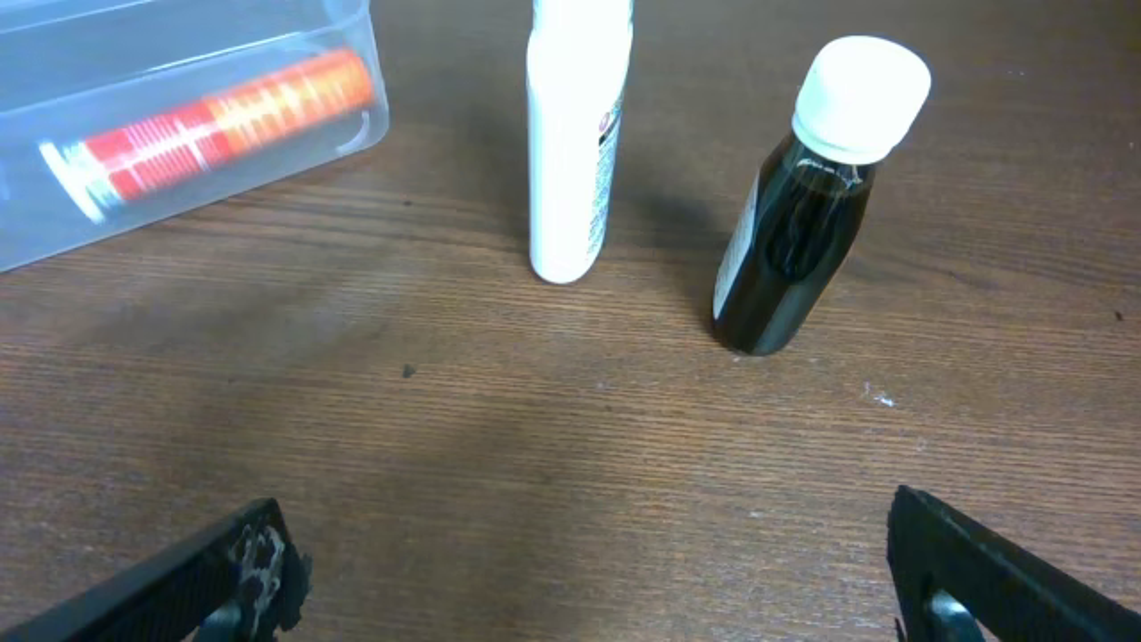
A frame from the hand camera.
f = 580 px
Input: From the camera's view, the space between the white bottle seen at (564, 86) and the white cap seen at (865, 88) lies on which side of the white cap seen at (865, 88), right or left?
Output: left
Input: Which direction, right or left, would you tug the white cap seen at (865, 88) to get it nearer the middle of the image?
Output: left
